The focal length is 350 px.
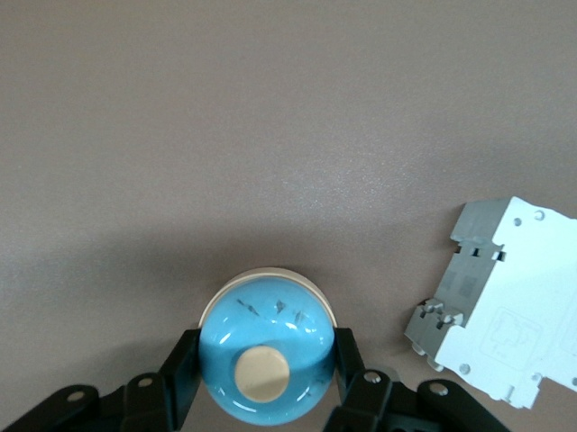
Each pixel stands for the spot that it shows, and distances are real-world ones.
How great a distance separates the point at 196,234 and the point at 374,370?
0.100 metres

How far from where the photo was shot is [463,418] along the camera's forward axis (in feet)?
0.303

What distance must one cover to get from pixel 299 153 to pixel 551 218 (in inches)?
4.30

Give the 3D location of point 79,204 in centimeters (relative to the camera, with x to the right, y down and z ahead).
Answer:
(-10.1, -0.6, 16.6)

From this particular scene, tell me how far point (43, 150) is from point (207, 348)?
124 mm

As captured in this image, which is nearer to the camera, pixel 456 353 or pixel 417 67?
pixel 456 353

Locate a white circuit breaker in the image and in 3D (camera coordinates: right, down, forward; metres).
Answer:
(493,300), at (0.080, 0.033, 0.136)

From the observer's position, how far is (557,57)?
0.175 metres

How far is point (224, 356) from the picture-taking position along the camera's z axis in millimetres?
132

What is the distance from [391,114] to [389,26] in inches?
1.75

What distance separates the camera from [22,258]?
16.5cm

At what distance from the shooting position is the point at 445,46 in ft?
0.568

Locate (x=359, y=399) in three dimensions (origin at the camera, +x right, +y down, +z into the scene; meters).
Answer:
(0.020, 0.053, 0.101)

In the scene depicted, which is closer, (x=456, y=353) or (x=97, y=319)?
(x=456, y=353)

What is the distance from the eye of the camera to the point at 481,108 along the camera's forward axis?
17.3cm

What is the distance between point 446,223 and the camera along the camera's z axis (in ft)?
0.562

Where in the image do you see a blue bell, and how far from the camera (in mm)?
(267, 362), 126 mm

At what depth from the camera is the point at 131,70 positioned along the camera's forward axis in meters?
0.168
